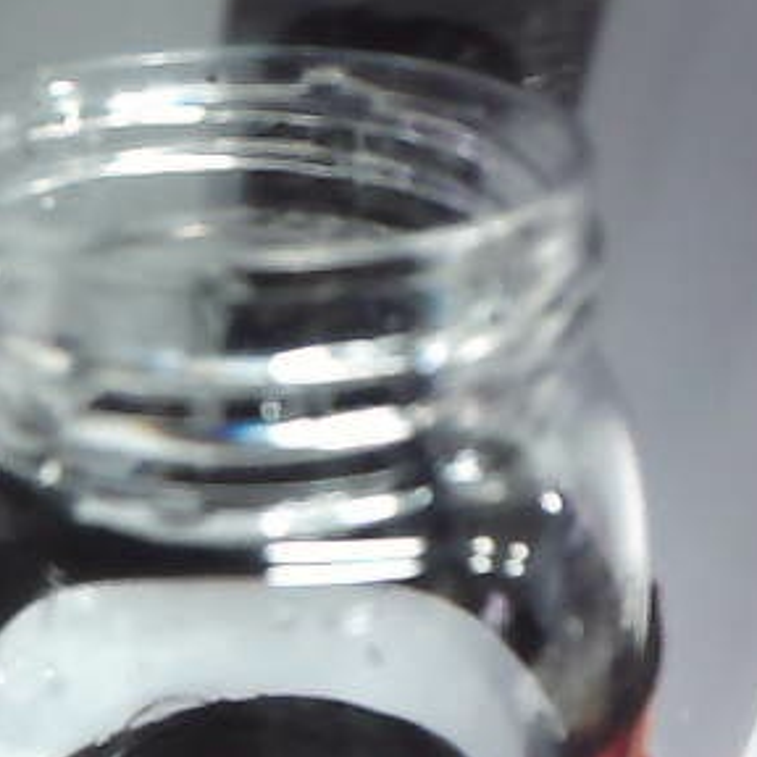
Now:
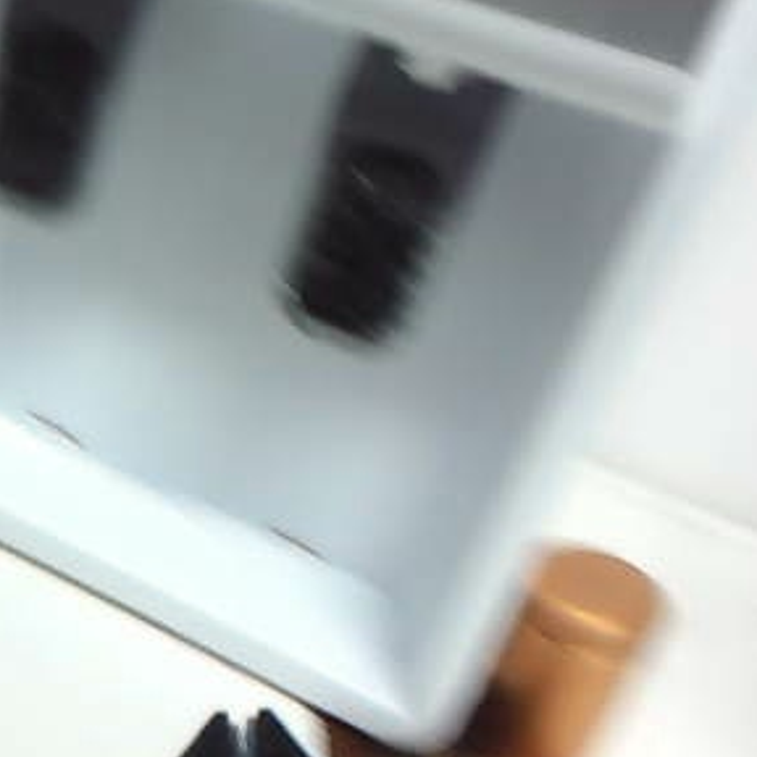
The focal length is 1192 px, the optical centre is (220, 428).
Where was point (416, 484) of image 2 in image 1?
hidden
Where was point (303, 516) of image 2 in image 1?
out of view
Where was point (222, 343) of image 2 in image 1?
hidden
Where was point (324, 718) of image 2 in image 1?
out of view
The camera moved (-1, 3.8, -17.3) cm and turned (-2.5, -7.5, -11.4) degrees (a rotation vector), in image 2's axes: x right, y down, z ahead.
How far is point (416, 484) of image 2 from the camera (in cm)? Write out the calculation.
In image 1: hidden, so can't triangulate
Estimated depth ≈ 38.2 cm
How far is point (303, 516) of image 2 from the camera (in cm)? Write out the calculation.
In image 1: out of view, so can't triangulate
Estimated depth ≈ 40.7 cm
